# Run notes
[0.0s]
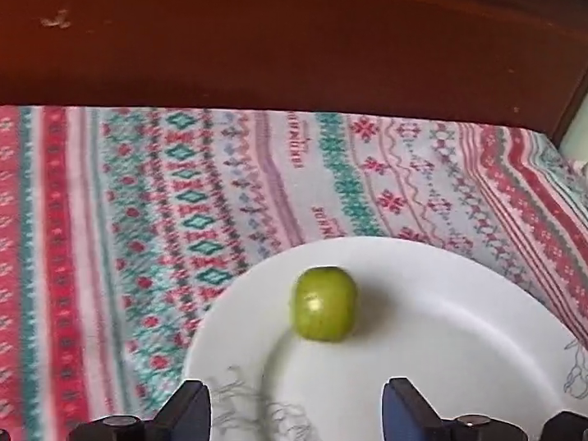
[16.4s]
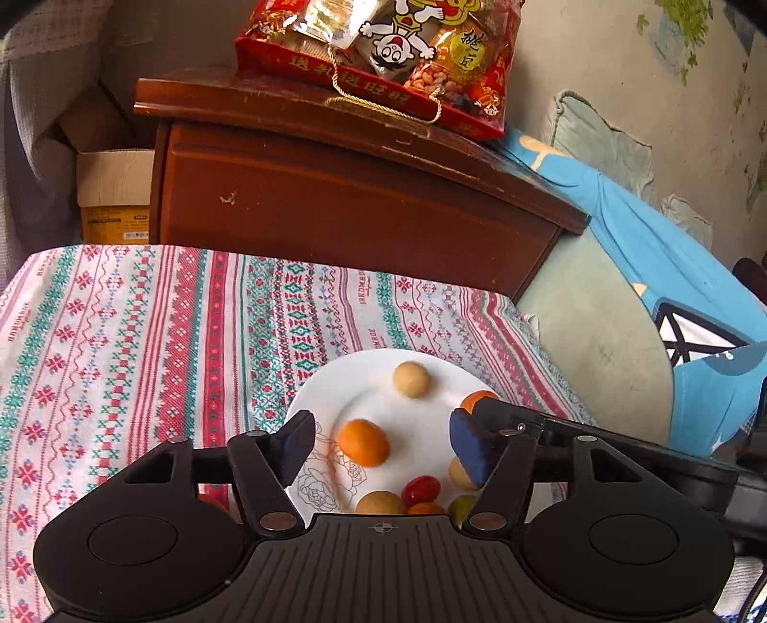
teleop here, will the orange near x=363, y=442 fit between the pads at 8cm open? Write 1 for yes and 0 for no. 1
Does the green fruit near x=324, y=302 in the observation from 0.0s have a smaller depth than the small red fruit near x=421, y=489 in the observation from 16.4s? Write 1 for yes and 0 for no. 0
